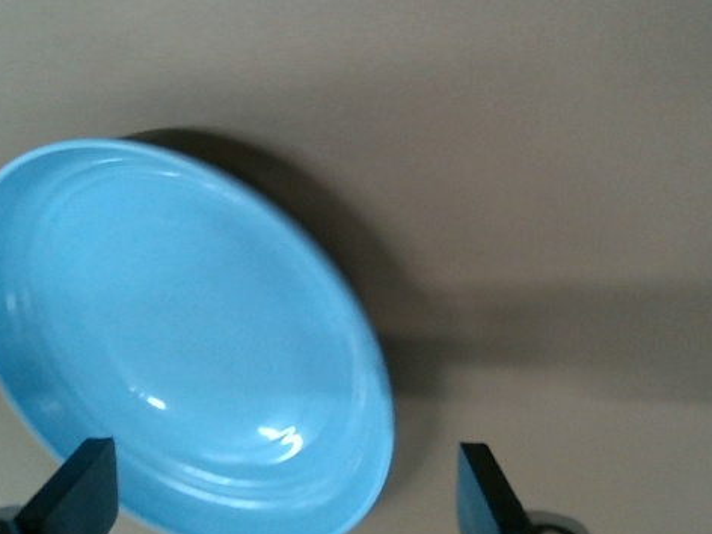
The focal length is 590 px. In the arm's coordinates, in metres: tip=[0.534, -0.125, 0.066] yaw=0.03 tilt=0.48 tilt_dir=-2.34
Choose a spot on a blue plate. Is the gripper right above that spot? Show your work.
Blue plate: at (151, 308)
Spot straight below the gripper: (354, 343)
Gap right in the picture ≈ -0.091 m
Gap up in the picture ≈ -0.005 m, ignoring height (the point only appears above the landing spot because of the viewpoint)
Picture right, in the arm's axes = (cos(yaw), sin(yaw)) = (cos(0.03), sin(0.03)) = (1.000, 0.030)
Picture up, in the arm's axes = (-sin(yaw), cos(yaw)) = (-0.030, 1.000)
Move = gap right × picture right + gap up × picture up = -0.091 × (1.000, 0.030) + (-0.005) × (-0.030, 1.000) = (-0.091, -0.008) m
Goal = tip + move = (0.534, -0.125) + (-0.091, -0.008) = (0.443, -0.133) m
Distance to move = √((-0.091)² + (-0.008)²) = 0.091 m
Lined up (within 0.02 m)? 0.091 ≥ 0.02, so no
